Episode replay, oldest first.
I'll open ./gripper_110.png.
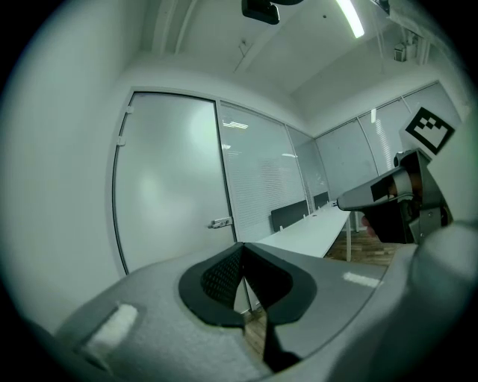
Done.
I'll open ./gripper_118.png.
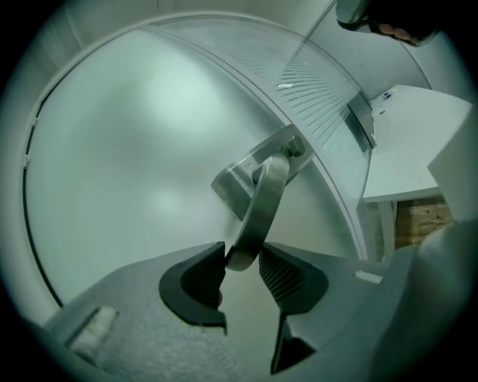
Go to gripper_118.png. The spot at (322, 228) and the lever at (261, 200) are 264 mm apart.
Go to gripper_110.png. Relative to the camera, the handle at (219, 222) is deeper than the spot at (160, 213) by 198 mm.
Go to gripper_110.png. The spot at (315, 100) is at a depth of 1952 mm.
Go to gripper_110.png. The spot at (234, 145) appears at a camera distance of 1069 mm.
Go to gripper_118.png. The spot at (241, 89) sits 217 mm from the camera.
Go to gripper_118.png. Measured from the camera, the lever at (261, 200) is 79 mm away.
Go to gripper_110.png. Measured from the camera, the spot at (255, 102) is 1421 mm away.
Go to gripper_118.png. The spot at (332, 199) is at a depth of 242 mm.
